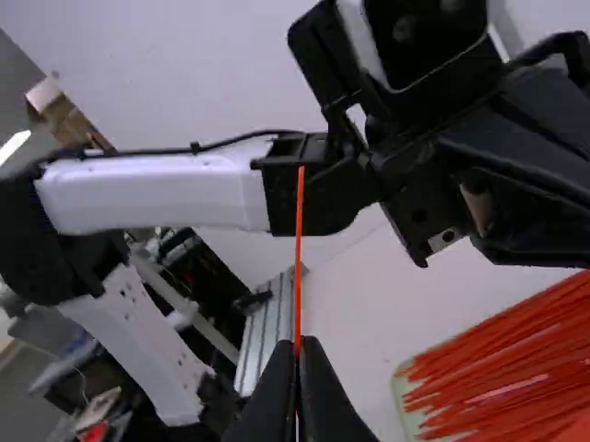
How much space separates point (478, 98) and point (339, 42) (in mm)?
95

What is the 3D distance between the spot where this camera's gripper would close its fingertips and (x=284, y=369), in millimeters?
22

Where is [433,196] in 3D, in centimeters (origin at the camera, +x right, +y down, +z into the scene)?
(6.0, -1.2, 15.7)

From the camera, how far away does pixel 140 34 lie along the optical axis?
68.9 centimetres

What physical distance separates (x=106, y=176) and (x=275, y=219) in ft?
0.43

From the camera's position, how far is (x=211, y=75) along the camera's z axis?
0.72 m

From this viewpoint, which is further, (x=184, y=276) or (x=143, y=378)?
(x=184, y=276)

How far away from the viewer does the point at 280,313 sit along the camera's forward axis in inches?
30.58

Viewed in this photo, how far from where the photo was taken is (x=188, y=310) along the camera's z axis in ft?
3.93

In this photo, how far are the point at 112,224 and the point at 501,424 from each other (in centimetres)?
42.8

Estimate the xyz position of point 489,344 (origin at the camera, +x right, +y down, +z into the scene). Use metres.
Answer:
(0.243, 0.151, 0.452)

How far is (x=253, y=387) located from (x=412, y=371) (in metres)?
0.29

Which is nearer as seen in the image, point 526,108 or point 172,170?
point 526,108

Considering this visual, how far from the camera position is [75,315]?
341 mm

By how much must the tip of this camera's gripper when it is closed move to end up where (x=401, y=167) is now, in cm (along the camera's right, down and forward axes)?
(4.1, -5.8, 4.8)

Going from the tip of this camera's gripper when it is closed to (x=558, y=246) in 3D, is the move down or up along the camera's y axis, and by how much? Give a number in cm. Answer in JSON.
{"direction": "up", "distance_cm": 2.8}

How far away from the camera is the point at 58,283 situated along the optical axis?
0.30m

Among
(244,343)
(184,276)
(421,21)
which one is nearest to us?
(421,21)

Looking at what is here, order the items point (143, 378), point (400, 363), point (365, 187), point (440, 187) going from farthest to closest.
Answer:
1. point (400, 363)
2. point (143, 378)
3. point (365, 187)
4. point (440, 187)

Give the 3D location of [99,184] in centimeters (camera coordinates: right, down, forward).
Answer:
(-14.7, -3.0, 26.8)

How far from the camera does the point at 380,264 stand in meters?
0.75

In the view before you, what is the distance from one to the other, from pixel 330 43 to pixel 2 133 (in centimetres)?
409.4

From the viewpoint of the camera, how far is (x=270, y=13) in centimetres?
67.7

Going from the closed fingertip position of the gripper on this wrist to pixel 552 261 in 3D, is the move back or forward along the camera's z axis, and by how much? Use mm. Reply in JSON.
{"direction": "forward", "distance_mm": 31}

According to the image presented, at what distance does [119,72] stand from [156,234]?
4.441ft

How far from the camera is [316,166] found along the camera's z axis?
0.755 feet

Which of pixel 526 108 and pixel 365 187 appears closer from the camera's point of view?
pixel 526 108
